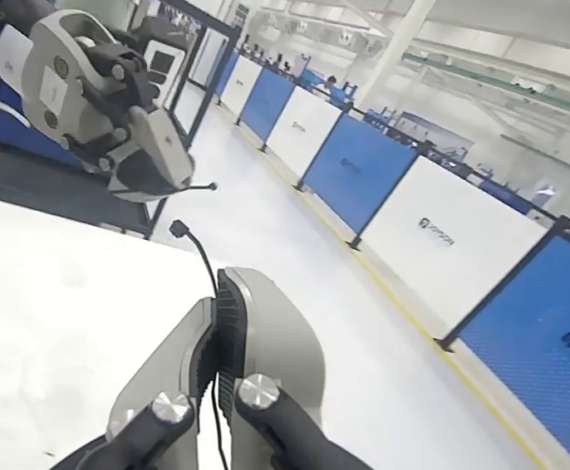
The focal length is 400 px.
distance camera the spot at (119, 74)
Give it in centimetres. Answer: Roughly 21.8 centimetres.
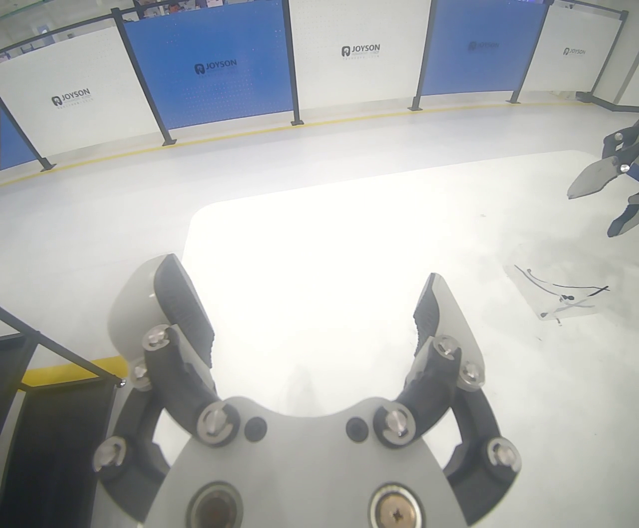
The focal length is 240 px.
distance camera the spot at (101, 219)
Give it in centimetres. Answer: Roughly 187.7 centimetres.
